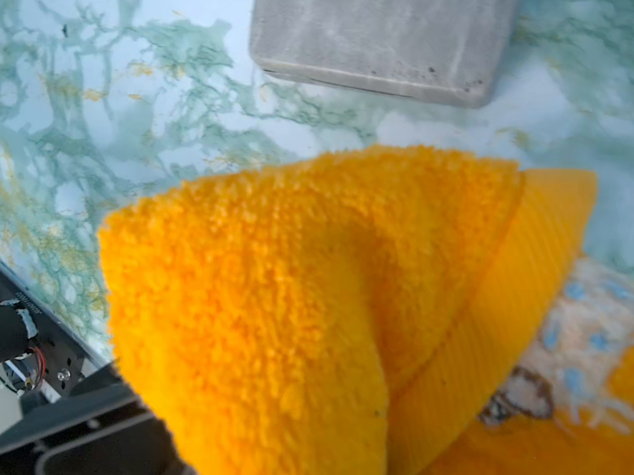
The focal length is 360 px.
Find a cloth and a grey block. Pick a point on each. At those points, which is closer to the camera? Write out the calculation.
Cloth: at (333, 295), depth: about 5.9 cm
Grey block: at (408, 31), depth: about 20.7 cm
Depths: 5.9 < 20.7
Closer: cloth
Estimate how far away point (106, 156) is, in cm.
35.3
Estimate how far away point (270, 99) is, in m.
0.27
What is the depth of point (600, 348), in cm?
6.7
